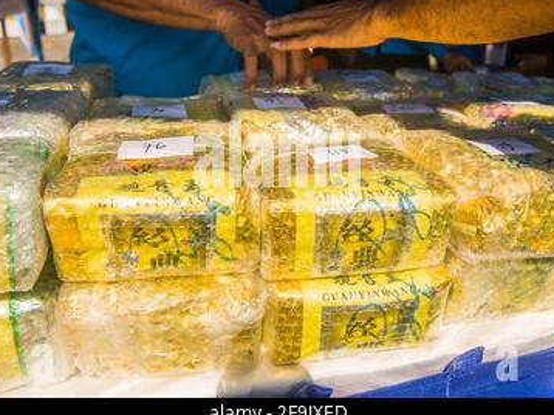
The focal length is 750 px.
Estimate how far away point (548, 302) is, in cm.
81.7
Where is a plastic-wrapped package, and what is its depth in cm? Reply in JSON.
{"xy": [149, 214], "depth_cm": 67.2}
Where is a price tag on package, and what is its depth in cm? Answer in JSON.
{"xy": [157, 149], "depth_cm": 75.3}
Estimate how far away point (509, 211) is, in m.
0.726
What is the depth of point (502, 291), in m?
0.785
